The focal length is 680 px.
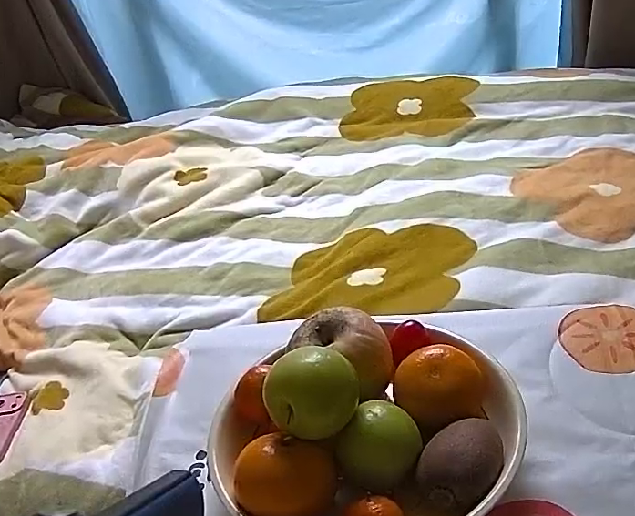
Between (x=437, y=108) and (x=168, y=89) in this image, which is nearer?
(x=437, y=108)

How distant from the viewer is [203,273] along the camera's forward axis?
0.99 meters

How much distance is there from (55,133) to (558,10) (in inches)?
49.96

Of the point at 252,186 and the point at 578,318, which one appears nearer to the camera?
the point at 578,318

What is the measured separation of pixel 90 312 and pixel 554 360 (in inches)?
27.79

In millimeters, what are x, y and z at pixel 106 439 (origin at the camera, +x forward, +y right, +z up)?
(740, -248, -202)

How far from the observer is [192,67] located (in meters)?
1.75

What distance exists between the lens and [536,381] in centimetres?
45.9

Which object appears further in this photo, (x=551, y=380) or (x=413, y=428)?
(x=551, y=380)

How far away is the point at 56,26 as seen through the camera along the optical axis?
160.4 cm

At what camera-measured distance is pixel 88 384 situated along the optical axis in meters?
0.83

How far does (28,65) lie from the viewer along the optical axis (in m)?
1.70

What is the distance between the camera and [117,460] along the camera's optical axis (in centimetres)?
70.1

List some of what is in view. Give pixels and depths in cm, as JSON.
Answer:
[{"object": "kiwi", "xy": [461, 460], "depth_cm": 36.5}, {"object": "cream bowl", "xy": [505, 474], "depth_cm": 35.8}, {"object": "flowered duvet", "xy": [432, 201], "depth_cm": 102.5}, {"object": "brownish apple", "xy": [345, 338], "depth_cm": 42.9}]

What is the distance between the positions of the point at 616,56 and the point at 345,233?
0.94 meters

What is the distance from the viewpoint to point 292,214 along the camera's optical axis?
43.08 inches

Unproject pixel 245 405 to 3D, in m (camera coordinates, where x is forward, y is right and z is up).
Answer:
(0.435, -0.048, -0.095)

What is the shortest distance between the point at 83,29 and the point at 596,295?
4.726ft
